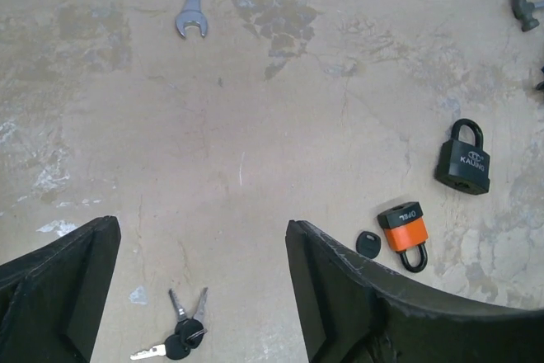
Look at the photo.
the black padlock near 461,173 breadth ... 5.3 centimetres
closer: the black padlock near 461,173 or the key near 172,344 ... the key
